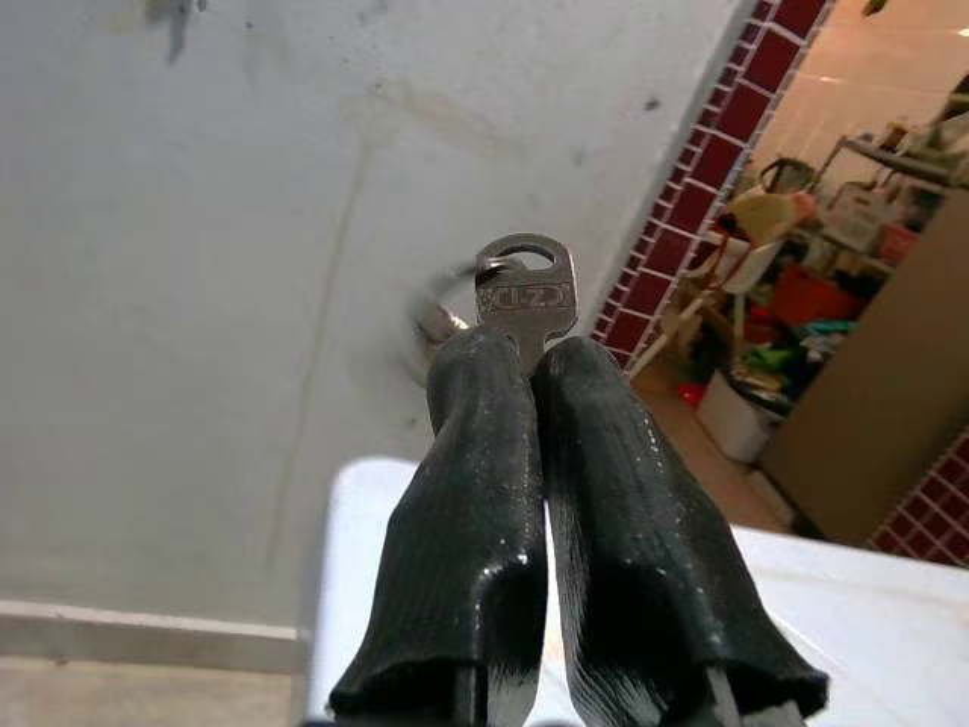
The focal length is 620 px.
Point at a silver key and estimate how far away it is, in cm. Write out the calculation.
Location: (530, 303)
Endpoints: (477, 307), (576, 299)
Span in pixels = √((576 - 477)² + (307 - 299)²) = 99 px
Physical span ≈ 1.8 cm
Distance from the camera = focal length · physical span / span in pixels = 620 · 1.8 / 99 = 11.3 cm
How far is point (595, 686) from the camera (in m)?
0.066
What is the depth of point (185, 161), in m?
0.564
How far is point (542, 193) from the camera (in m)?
0.622
